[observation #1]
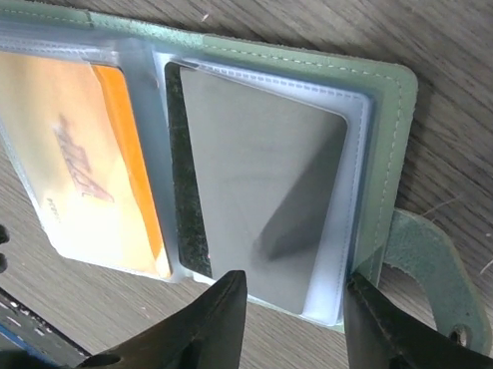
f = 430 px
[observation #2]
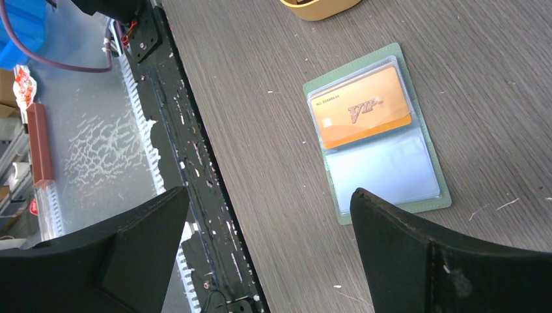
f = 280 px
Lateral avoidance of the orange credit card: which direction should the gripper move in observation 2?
left
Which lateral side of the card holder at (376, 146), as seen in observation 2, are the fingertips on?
left
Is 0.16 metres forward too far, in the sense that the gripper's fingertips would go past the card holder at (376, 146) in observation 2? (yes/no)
yes
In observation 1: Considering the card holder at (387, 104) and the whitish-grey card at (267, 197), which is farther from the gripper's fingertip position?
the card holder
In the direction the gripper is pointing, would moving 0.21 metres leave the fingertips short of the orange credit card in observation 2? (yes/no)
no
